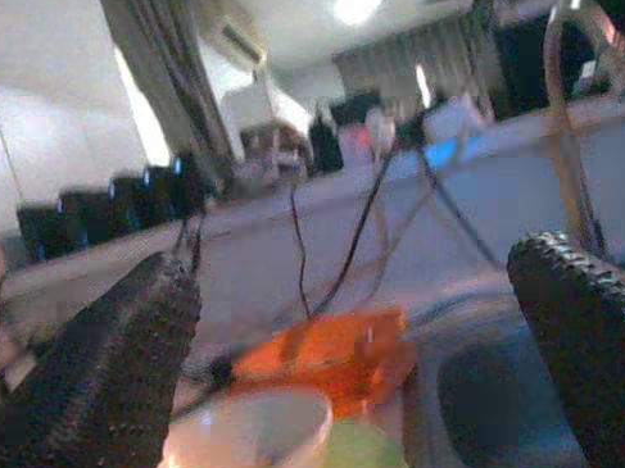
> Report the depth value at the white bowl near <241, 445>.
I'd estimate 38.6cm.
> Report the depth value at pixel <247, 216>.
I'd estimate 69.8cm.
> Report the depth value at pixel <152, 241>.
I'd estimate 74.0cm.
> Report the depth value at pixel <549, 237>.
I'd estimate 9.5cm.
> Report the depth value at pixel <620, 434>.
I'd estimate 6.9cm.
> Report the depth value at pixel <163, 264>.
I'd estimate 9.5cm.
